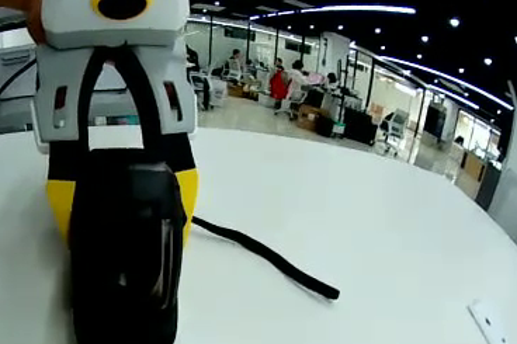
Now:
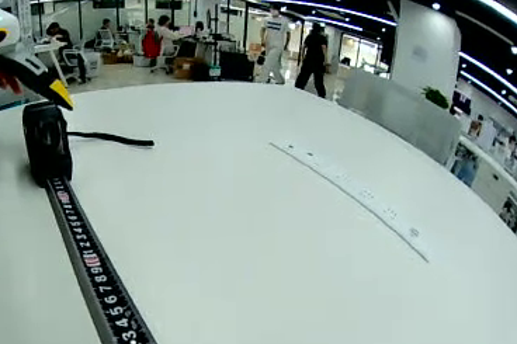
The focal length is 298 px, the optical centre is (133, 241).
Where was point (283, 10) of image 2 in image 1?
[407, 74]
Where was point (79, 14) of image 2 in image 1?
[209, 39]
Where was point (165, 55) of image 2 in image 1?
[291, 99]
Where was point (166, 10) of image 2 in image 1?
[295, 52]
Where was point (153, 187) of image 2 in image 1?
out of view
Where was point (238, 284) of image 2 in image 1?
out of view
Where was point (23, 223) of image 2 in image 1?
out of view
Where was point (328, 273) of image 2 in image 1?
out of view
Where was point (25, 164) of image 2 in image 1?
hidden
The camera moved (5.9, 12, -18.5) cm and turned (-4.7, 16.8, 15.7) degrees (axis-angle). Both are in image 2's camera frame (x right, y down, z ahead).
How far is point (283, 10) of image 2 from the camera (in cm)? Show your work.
In image 1: (407, 74)
Lens distortion: too large to triangulate
Estimated depth ≈ 404.0 cm
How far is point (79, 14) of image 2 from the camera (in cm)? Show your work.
In image 1: (209, 39)
Lens distortion: too large to triangulate
Estimated depth ≈ 472.3 cm
